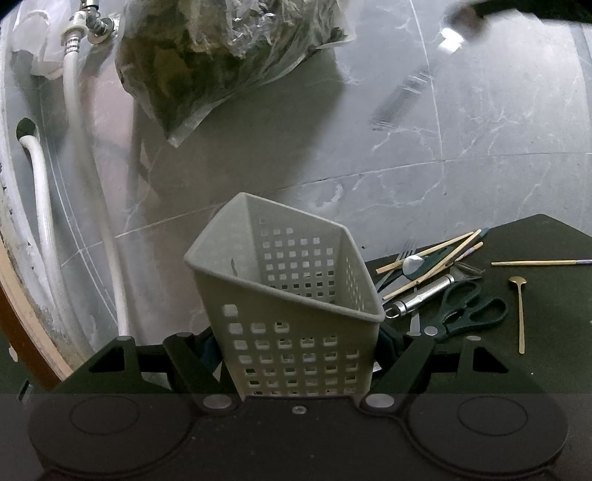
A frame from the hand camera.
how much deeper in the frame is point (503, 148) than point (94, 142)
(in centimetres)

approximately 7.6 cm

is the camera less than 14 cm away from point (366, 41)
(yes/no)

no

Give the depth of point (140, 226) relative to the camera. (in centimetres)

approximately 36.0 cm

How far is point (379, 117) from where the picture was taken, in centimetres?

approximately 33.9 cm

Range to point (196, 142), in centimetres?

approximately 32.5 cm

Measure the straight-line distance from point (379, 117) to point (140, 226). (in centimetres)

approximately 37.8 cm

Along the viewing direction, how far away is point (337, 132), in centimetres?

approximately 34.3 cm

